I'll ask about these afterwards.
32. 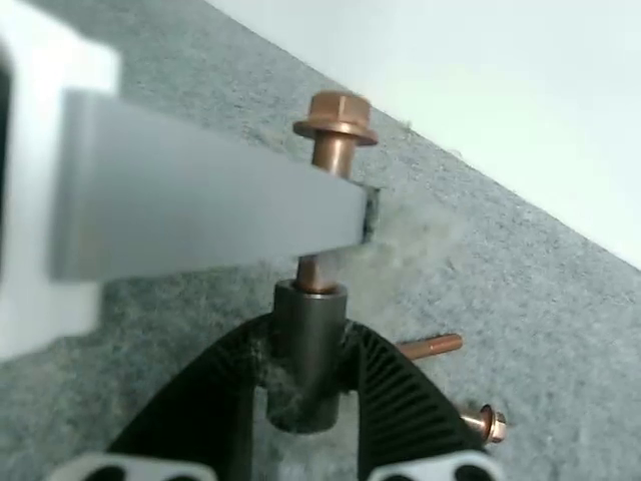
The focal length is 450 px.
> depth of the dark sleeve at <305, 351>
Maybe 11.1 centimetres.
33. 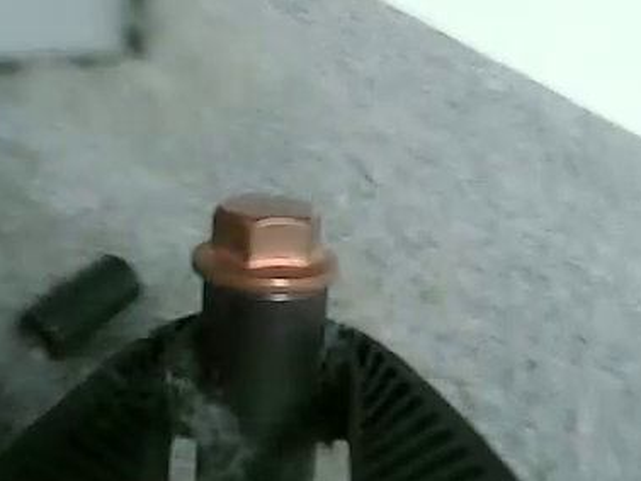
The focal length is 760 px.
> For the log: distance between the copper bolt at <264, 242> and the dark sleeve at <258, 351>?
approx 1.6 centimetres
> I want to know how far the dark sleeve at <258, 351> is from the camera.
Depth: 11.0 centimetres.
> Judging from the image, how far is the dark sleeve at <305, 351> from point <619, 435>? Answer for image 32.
They're about 25.0 centimetres apart.
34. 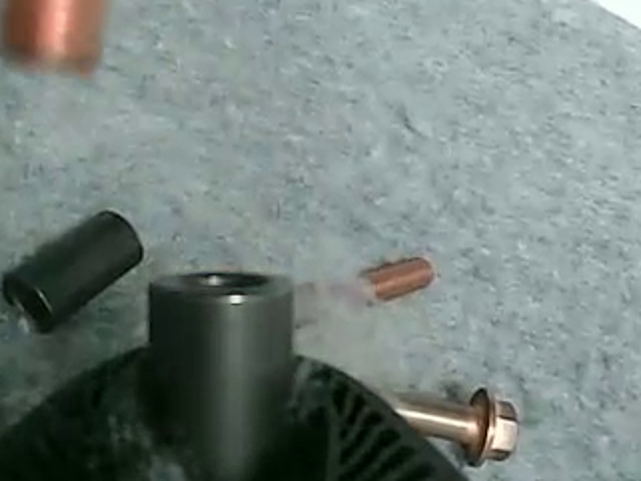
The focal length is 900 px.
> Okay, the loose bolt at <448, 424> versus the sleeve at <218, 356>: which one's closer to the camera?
Going with the sleeve.
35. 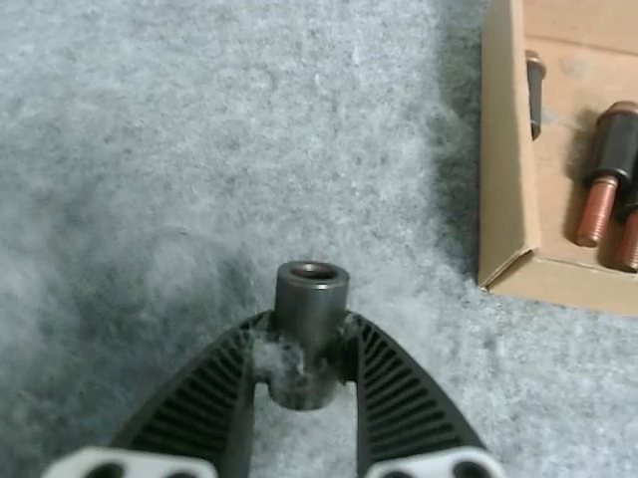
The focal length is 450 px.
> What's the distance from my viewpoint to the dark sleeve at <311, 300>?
Somewhere near 11.0 centimetres.
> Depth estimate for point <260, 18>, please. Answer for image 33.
Estimated at 41.6 centimetres.
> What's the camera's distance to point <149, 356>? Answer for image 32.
Close to 21.4 centimetres.
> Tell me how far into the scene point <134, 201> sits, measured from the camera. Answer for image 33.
Estimated at 28.3 centimetres.
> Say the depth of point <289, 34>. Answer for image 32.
Point <289, 34> sits about 55.8 centimetres away.
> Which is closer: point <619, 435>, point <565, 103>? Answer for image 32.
Point <619, 435> is closest.
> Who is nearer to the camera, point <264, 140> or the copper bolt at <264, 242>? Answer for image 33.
Looks like the copper bolt at <264, 242>.
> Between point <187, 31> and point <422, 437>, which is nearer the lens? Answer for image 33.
Point <422, 437> is nearer the lens.
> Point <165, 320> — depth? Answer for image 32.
About 23.1 centimetres.
